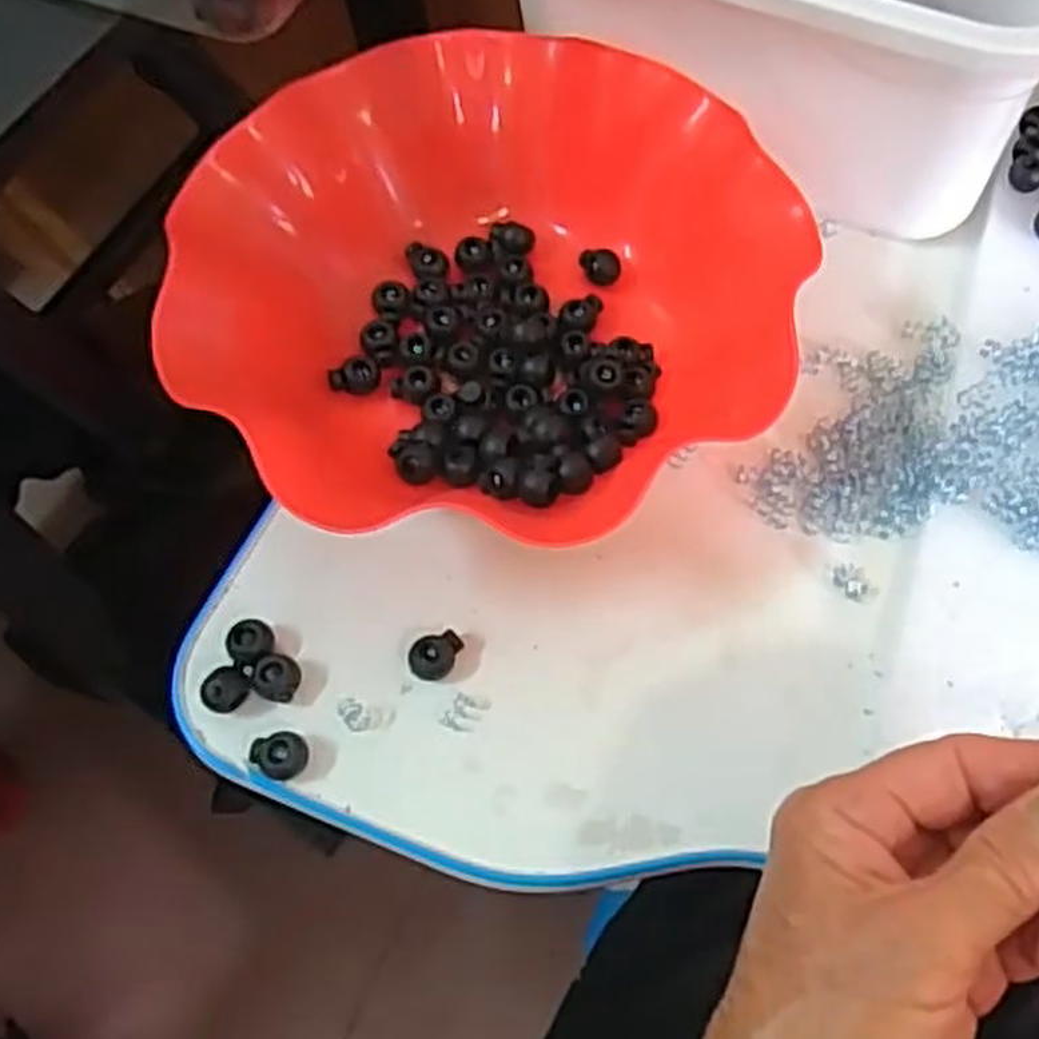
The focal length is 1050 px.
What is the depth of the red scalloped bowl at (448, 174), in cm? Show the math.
Edges: (162, 274), (817, 270)
True span ≈ 24.9 cm
Span in pixels = √((817 − 162)² + (274 − 270)²) = 655 px
Distance = focal length × true span / span in pixels = 1050 × 24.9 / 655 = 39.9 cm
